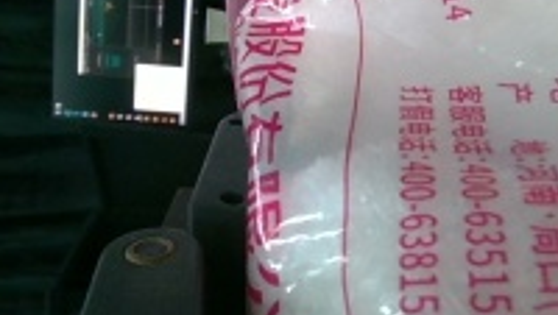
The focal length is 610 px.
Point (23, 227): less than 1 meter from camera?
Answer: Nope
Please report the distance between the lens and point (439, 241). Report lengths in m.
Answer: 0.076 meters
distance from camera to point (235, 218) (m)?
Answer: 0.094 meters
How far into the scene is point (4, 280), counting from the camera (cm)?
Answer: 245.3 centimeters
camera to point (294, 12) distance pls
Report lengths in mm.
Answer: 116 millimeters
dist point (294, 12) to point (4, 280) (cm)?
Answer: 262.4 centimeters
